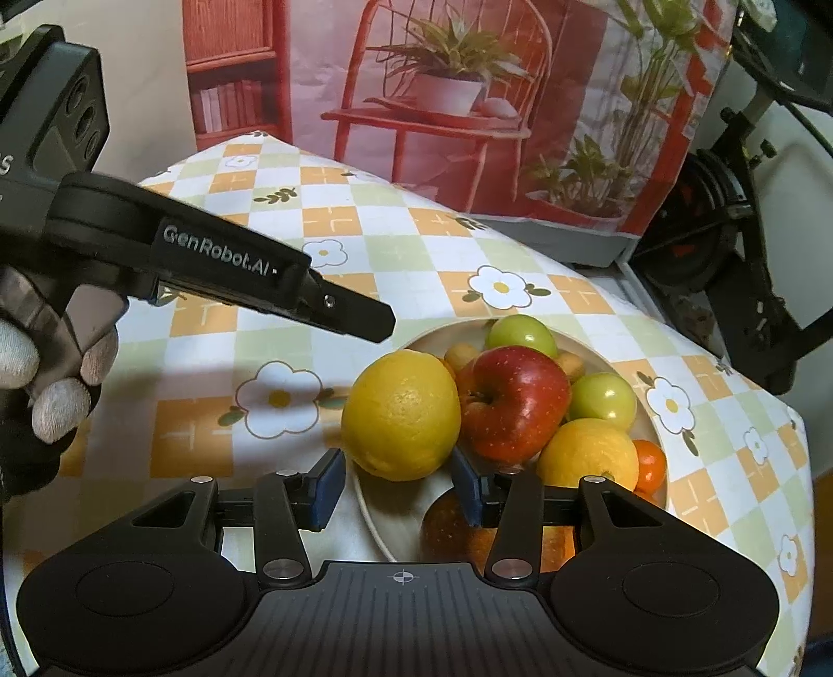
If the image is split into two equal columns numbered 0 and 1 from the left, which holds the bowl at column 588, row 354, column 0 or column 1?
column 1
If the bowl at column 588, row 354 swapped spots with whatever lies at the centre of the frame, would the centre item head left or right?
right
